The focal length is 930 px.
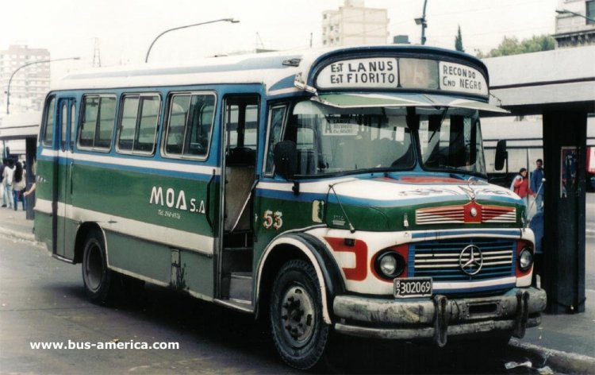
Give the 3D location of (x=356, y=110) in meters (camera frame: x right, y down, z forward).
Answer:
(0.51, -0.66, 8.02)

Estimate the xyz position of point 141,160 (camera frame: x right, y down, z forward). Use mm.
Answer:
(-1786, -304, 10680)

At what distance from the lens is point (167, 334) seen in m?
9.73

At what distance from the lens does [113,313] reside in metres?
11.1

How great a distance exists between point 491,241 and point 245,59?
10.0ft

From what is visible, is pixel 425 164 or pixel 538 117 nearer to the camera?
pixel 425 164

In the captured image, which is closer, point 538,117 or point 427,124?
point 427,124

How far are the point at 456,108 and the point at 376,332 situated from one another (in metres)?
2.44

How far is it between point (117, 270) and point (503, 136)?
23.2 metres

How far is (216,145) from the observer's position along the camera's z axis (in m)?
9.21

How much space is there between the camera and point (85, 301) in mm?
11961

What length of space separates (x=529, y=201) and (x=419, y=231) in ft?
47.3

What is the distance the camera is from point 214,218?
30.1 ft

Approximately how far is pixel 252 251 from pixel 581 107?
165 inches

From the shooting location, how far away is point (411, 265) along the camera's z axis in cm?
734

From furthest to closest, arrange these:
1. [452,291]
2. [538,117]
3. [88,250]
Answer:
[538,117] → [88,250] → [452,291]

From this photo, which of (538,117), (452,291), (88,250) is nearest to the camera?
(452,291)

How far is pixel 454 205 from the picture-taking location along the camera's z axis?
24.5 feet

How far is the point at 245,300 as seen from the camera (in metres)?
8.96

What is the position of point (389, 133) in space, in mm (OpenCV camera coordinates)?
(795, -471, 8086)

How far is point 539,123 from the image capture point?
32.0 meters

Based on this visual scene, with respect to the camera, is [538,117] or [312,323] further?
[538,117]

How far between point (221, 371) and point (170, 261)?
233 centimetres
